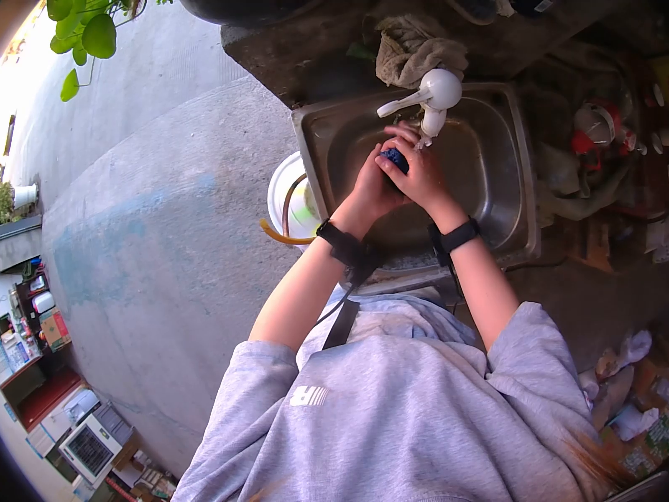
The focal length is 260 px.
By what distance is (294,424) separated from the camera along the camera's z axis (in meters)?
0.18

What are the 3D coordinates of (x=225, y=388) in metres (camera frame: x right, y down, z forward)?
(-0.116, 0.145, 0.227)

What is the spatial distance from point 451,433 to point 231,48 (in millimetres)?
444

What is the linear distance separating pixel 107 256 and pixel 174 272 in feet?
3.19

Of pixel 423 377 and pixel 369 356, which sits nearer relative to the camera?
pixel 423 377

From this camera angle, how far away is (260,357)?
0.26 meters

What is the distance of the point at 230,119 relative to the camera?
1.33 metres

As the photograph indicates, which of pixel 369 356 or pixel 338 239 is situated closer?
pixel 369 356

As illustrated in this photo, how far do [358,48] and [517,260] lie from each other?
49.2 centimetres

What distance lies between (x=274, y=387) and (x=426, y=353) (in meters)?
0.17

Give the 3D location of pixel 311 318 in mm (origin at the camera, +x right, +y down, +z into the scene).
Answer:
(-31, 88, 327)

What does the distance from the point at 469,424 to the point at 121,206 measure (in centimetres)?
236.7

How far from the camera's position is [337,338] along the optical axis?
0.40 m

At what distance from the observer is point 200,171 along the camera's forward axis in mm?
1374

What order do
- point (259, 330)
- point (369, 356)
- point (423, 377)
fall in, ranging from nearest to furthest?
1. point (423, 377)
2. point (369, 356)
3. point (259, 330)

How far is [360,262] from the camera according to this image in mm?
366

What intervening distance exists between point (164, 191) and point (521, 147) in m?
1.89

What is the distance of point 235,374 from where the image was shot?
243 mm

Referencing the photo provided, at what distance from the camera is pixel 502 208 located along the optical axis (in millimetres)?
491

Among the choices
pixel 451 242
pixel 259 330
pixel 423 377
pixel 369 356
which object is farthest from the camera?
pixel 451 242

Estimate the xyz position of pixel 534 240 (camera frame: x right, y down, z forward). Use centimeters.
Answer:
(42.4, -2.2, 42.8)

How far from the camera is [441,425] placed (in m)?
0.15
